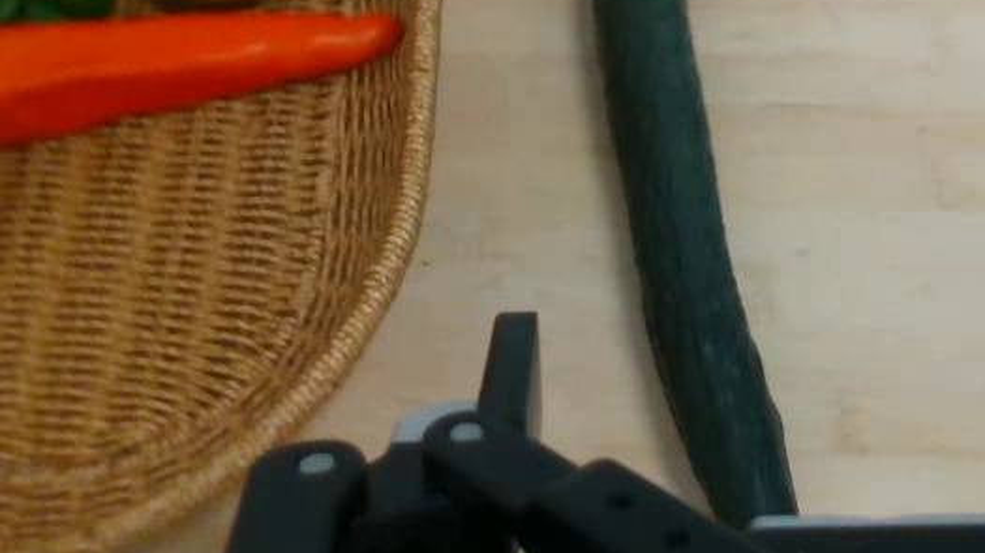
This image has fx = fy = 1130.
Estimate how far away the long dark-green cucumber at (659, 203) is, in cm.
41.8
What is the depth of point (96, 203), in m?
0.430
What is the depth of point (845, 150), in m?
0.456
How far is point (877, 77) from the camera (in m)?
0.473
